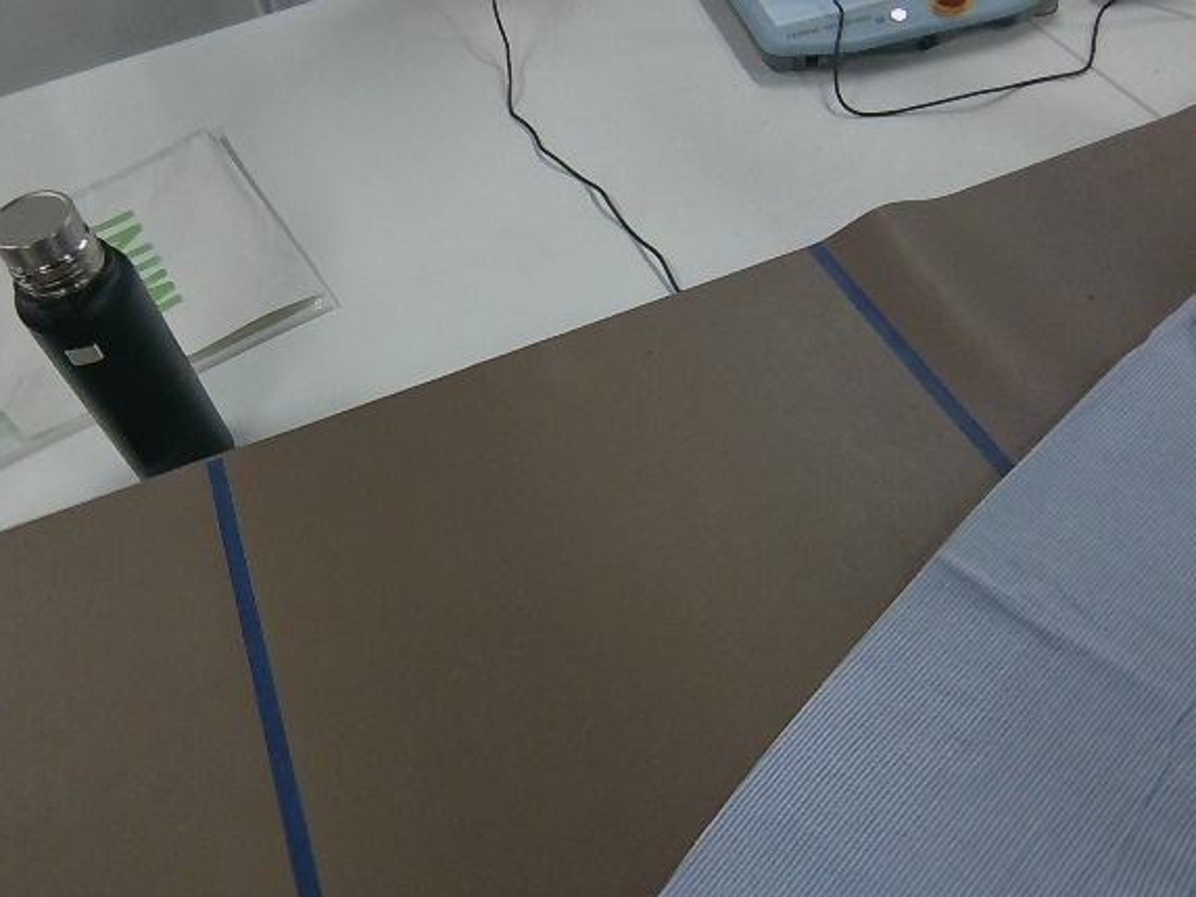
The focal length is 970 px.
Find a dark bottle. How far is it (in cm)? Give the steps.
Location: (84, 303)
Opposite edges: (57, 366), (153, 302)
Span in pixels = sqrt((153 - 57)**2 + (366 - 302)**2) = 115 px
True span ~ 6.9 cm
Depth = focal length * true span / span in pixels = 970 * 6.9 / 115 = 58.2 cm
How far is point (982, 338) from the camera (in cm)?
56.8
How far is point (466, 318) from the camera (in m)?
0.775
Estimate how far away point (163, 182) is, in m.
0.915
